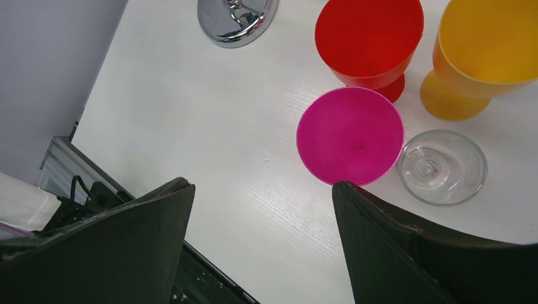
- The distance from the gripper fingertips to the pink cup at pixel <350, 129> is what (millimetres)? Roughly is fine. Don't use digits.
- One hundred seventy-six millimetres
- Determine if the end effector, advanced 80 millimetres along its pointing direction, would still be short of the yellow goblet.
- Yes
- Should you shift left or right to be lined up with the yellow goblet?
- Right
- How far off are the gripper fingertips from the red cup at pixel <368, 30> (millimetres)? Roughly is fine. Don't use digits.
- Two hundred six millimetres
